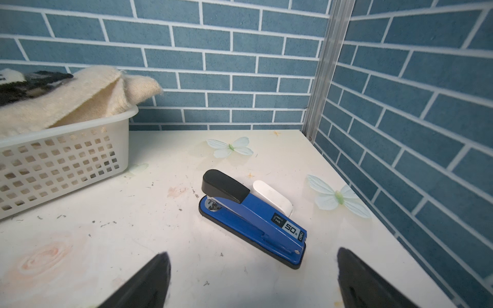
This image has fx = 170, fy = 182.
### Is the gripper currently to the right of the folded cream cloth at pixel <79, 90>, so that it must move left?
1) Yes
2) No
1

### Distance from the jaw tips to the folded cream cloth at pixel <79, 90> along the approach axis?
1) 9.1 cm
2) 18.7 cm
2

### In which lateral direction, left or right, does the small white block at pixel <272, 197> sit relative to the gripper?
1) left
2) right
2

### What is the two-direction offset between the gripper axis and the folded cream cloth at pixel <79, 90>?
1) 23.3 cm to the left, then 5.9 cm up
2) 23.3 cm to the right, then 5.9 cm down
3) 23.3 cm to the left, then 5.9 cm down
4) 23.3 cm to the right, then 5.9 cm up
1

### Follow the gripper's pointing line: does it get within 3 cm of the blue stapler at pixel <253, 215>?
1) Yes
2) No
2

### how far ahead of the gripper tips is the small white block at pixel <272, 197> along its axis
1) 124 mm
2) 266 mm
1

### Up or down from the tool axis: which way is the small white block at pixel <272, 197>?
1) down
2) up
1

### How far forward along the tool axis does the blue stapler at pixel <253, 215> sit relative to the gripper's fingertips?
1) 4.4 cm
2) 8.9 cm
2

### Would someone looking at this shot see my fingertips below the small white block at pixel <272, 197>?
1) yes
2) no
1

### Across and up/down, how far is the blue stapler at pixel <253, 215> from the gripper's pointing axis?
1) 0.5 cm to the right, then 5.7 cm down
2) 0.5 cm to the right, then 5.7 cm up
1

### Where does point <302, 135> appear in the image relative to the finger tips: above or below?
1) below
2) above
2

